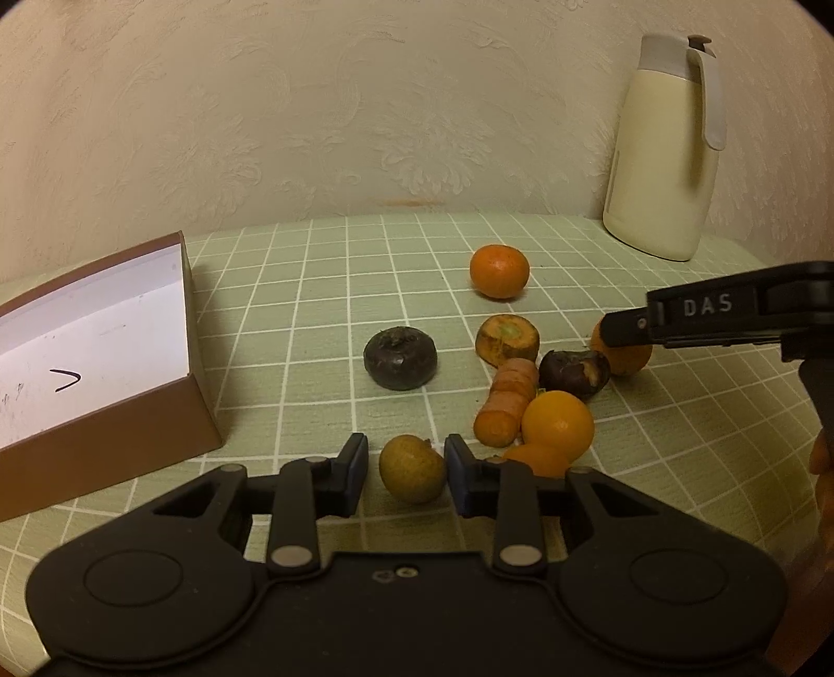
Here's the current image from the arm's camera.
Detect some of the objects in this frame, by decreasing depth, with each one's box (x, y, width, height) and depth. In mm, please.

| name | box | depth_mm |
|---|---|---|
| cream thermos jug | [603, 34, 123, 227] | 288 |
| orange fruit | [470, 244, 60, 55] | 260 |
| orange carrot | [475, 314, 65, 53] | 206 |
| orange fruit | [590, 322, 63, 55] | 199 |
| dark purple round vegetable | [363, 327, 74, 64] | 197 |
| orange carrot | [498, 358, 41, 29] | 189 |
| orange carrot | [490, 370, 46, 32] | 183 |
| dark purple round vegetable | [539, 350, 72, 49] | 176 |
| orange carrot | [473, 392, 56, 55] | 169 |
| orange fruit | [521, 391, 74, 72] | 153 |
| orange fruit | [502, 444, 67, 35] | 139 |

